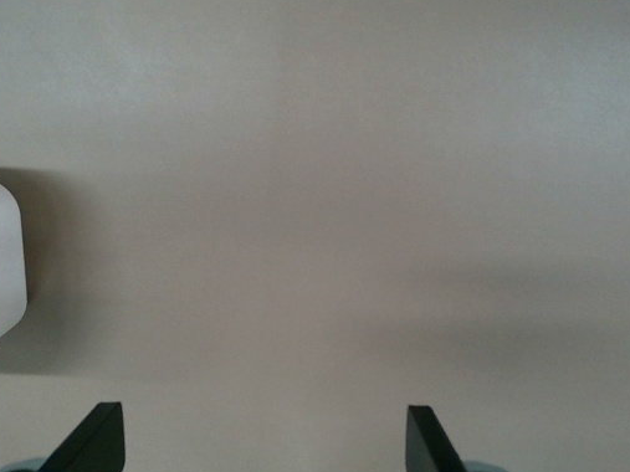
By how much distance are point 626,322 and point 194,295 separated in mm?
554

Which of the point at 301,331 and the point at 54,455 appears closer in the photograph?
the point at 54,455

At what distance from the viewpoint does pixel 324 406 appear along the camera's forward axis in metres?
0.639

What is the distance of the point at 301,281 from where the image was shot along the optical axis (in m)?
0.606

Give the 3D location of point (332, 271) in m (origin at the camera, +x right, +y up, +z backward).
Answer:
(0.021, -0.044, -0.604)

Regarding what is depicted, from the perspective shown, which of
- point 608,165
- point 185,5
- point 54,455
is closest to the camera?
point 54,455

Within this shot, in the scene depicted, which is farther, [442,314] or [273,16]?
[442,314]

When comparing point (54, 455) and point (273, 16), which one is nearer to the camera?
point (54, 455)

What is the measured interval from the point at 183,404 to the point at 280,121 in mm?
393

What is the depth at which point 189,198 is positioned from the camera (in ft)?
1.922

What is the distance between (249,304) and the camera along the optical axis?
0.612 meters

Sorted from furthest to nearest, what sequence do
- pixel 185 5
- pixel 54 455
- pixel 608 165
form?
pixel 608 165 > pixel 185 5 > pixel 54 455

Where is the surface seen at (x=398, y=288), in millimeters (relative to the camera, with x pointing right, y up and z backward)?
(104, -67, -609)

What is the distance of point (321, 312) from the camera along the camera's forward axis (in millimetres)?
614

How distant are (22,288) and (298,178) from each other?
368 millimetres

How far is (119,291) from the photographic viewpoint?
60.7cm

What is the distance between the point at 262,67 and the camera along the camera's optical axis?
1.831 ft

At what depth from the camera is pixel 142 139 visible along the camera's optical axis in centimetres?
57.2

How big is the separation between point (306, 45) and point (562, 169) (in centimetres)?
33.8

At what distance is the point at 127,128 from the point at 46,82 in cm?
10.8

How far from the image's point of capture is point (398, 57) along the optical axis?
557mm

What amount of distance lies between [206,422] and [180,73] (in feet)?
1.480

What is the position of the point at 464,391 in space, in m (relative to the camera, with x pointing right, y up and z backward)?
(0.197, -0.206, -0.635)
